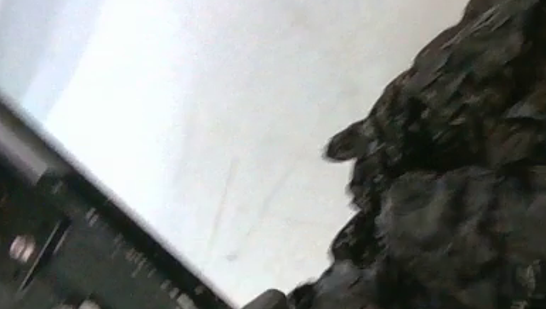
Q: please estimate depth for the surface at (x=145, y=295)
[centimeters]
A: 41.0 centimetres
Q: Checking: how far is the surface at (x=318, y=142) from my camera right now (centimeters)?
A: 37.0 centimetres
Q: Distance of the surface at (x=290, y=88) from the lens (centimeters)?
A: 38.5 centimetres
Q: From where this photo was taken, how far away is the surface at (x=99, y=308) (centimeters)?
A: 42.5 centimetres
